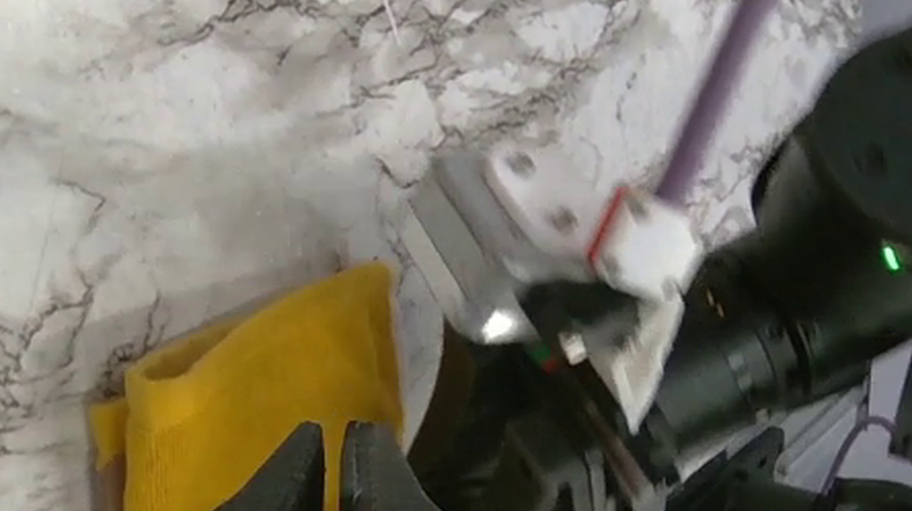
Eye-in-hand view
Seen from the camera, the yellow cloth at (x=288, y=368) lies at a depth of 0.301 m.
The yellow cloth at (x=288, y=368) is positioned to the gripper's left.
